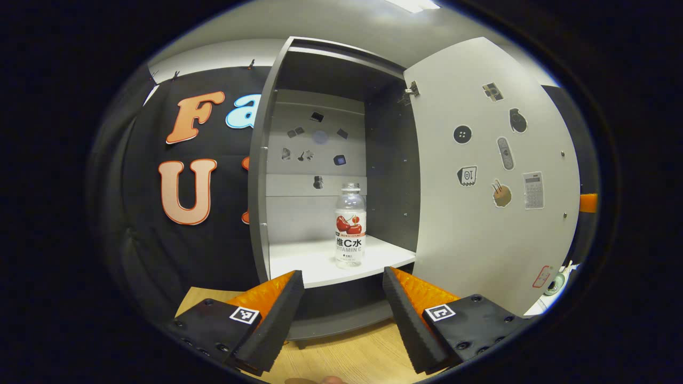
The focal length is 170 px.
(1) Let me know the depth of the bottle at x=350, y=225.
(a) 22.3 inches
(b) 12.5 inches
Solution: (b)
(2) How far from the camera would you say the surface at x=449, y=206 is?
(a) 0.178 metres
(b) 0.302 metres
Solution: (b)
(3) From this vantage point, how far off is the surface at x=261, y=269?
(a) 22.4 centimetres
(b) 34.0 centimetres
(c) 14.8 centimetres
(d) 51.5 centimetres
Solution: (a)
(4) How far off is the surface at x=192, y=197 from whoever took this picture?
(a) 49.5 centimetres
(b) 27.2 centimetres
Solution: (a)
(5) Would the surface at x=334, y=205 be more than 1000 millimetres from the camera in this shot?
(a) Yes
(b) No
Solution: (b)
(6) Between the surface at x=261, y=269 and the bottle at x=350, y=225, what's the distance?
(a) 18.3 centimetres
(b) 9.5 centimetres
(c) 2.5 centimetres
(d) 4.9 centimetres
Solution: (a)
